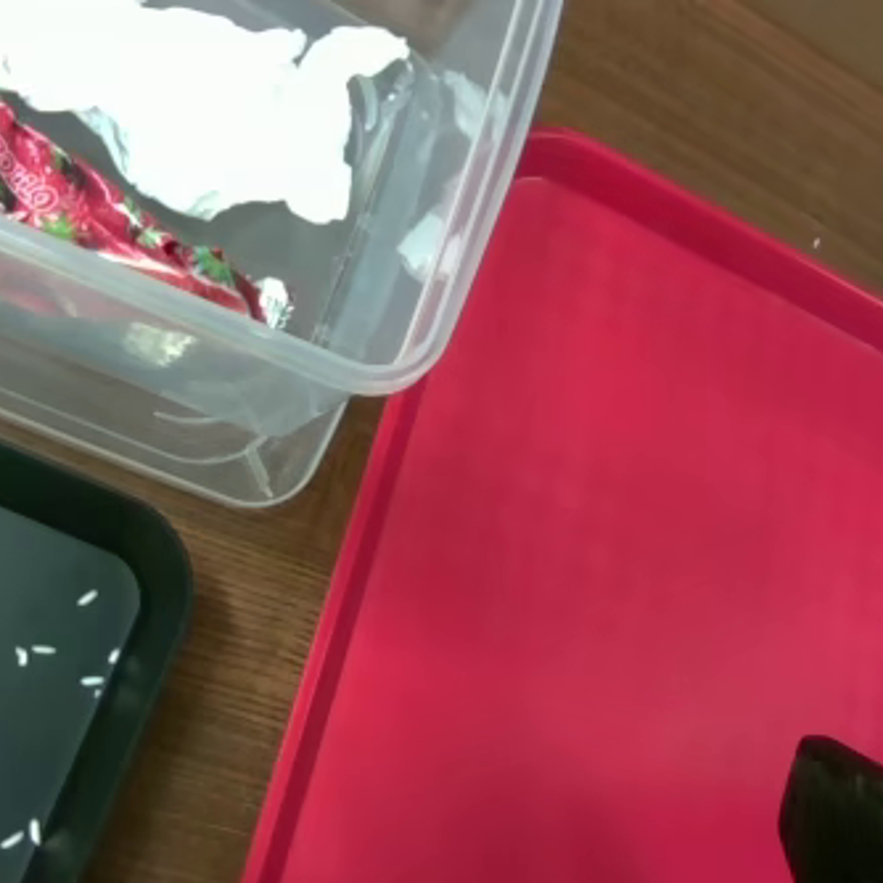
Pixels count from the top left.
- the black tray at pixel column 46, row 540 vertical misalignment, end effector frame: 56 mm down
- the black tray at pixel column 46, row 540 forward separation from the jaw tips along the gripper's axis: 148 mm
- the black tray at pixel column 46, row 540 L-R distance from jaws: 97 mm left
